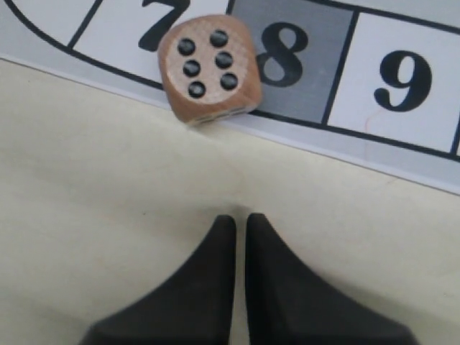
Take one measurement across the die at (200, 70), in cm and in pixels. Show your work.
Actual size: about 3.0 cm
Opposite edges: (161, 80), (255, 56)
Apparent size = sqrt((255 - 161)^2 + (80 - 56)^2) = 97 px
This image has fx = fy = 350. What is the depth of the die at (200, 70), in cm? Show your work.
Distance = focal length * actual size / apparent size = 350 * 3.0 / 97 = 10.8 cm
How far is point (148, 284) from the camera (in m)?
0.132
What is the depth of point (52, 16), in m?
0.137
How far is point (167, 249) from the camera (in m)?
0.132
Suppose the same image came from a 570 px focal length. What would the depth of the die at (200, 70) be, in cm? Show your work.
Distance = focal length * actual size / apparent size = 570 * 3.0 / 97 = 17.6 cm
